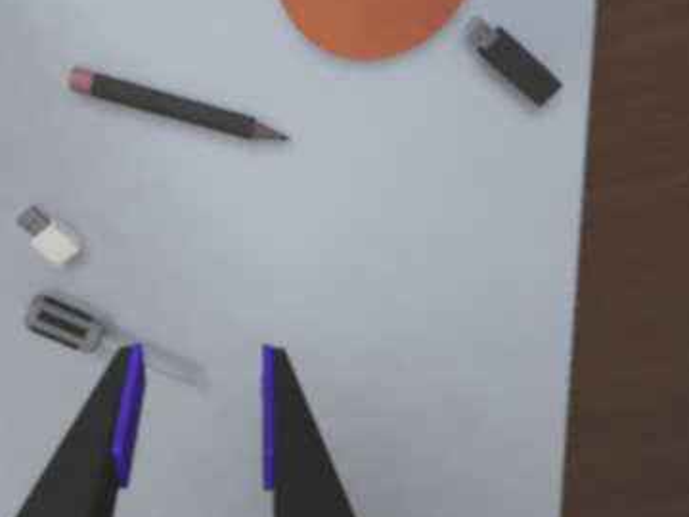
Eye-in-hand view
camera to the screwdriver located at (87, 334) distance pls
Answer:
36.2 centimetres
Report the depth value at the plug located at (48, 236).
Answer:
33.5 centimetres
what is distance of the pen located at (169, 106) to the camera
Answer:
30.8 centimetres
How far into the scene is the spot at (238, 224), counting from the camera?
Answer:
35.9 centimetres
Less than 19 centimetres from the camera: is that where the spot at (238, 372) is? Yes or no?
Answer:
No
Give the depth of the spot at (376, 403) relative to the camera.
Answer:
44.9 centimetres
